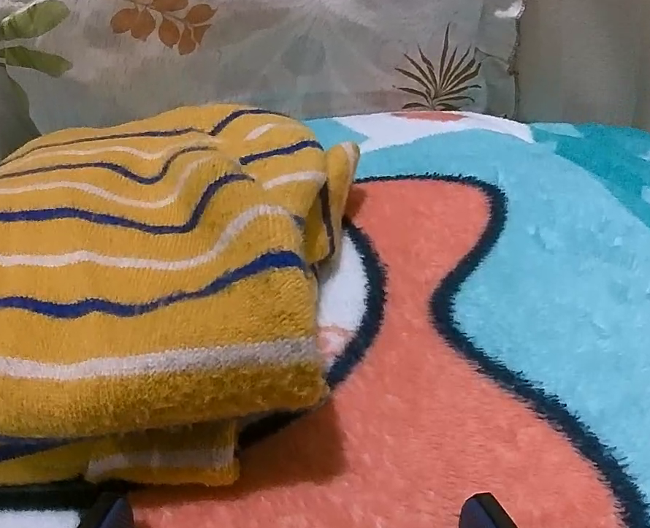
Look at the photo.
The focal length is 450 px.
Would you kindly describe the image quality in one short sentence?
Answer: The image is a little soft and grainy, but the main items are clearly visible.
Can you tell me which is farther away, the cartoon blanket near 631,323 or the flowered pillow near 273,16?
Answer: That would be the flowered pillow.
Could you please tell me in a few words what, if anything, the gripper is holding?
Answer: Nothing
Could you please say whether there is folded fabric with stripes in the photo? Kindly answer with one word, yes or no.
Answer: Yes
